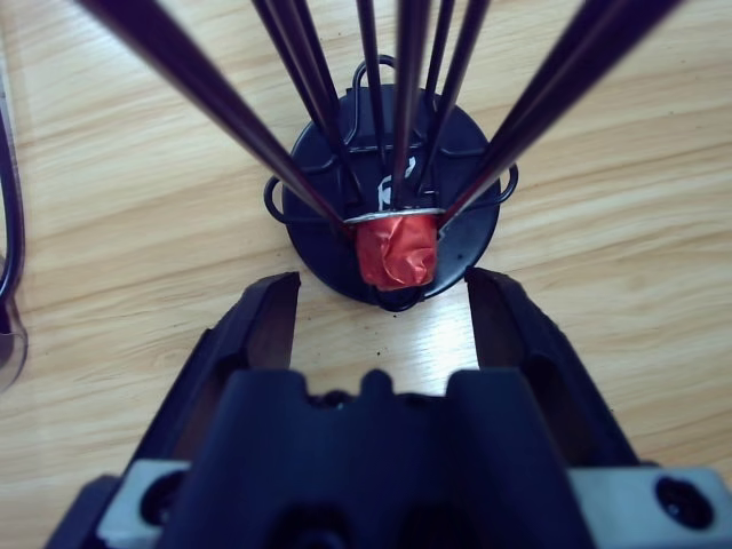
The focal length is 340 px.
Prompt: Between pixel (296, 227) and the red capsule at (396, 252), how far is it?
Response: approximately 7.3 cm

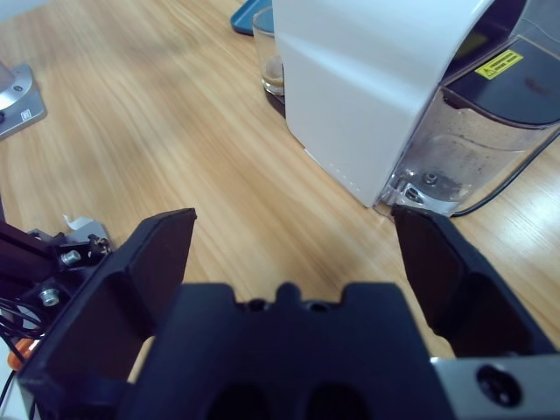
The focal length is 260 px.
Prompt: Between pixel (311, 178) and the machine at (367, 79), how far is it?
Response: approximately 14.7 cm

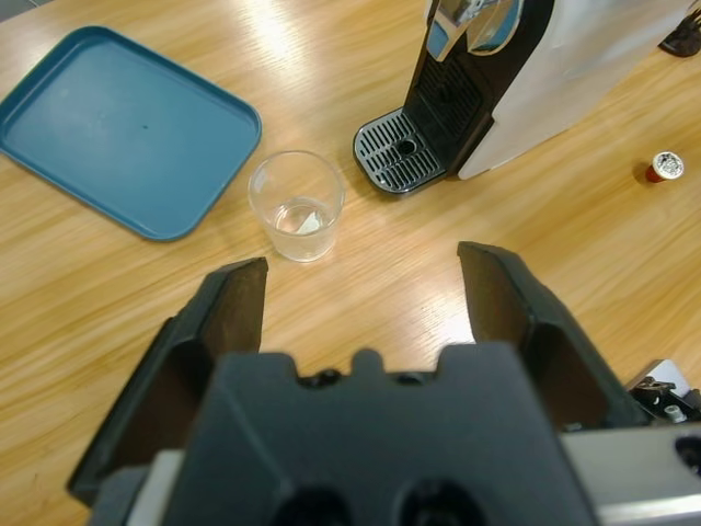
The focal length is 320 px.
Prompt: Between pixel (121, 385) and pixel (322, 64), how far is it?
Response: approximately 38.6 cm

